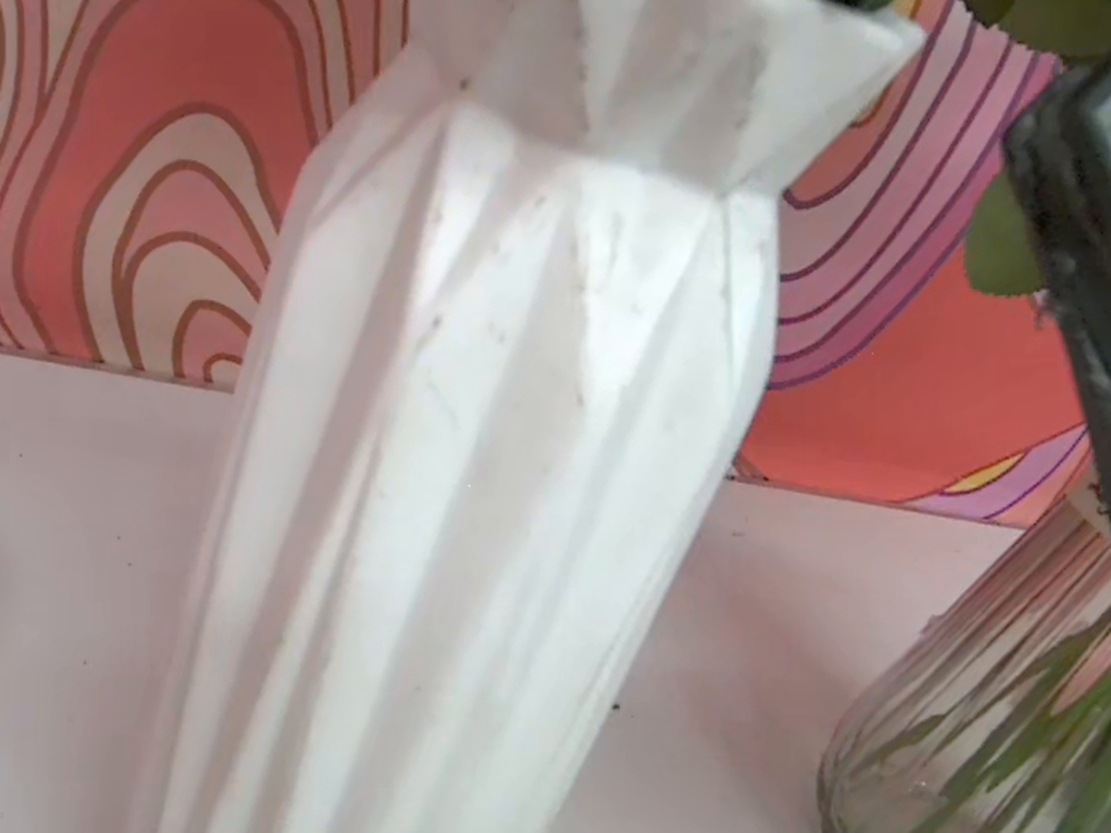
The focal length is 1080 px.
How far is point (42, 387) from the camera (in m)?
0.44
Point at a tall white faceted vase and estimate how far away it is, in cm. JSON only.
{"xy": [511, 349], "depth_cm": 13.7}
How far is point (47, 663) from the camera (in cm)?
32.5
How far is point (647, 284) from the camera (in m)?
0.14
